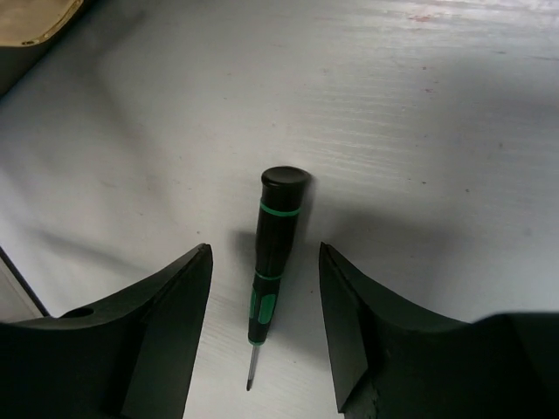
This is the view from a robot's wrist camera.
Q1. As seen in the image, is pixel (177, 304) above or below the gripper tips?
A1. Pixel (177, 304) appears below the gripper tips in the image.

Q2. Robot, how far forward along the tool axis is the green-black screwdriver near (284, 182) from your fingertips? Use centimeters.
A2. 0.9 cm ahead.

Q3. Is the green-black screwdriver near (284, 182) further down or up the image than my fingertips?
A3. In the image, the green-black screwdriver near (284, 182) appears further up.

